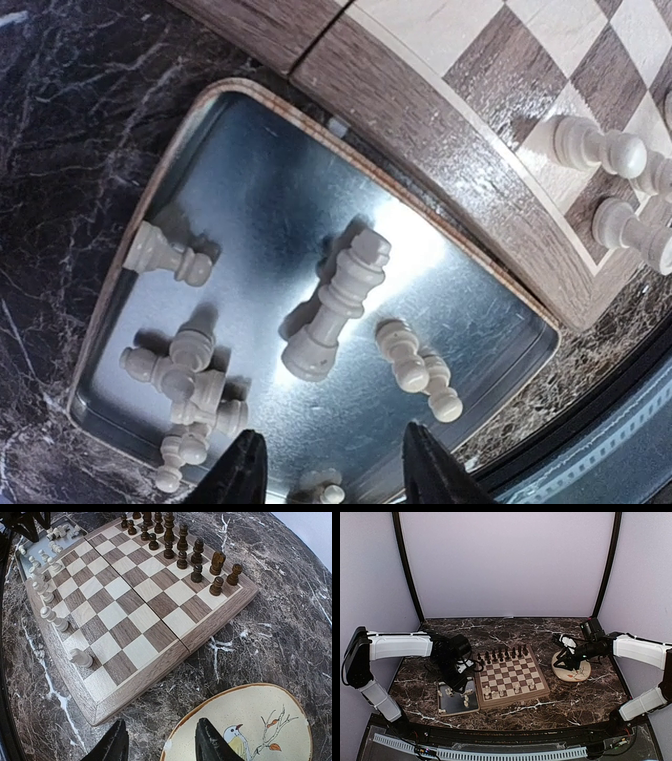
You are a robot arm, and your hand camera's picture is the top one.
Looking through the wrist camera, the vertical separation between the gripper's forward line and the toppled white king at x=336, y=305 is 27 millimetres up.
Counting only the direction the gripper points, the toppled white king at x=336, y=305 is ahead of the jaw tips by 33 millimetres.
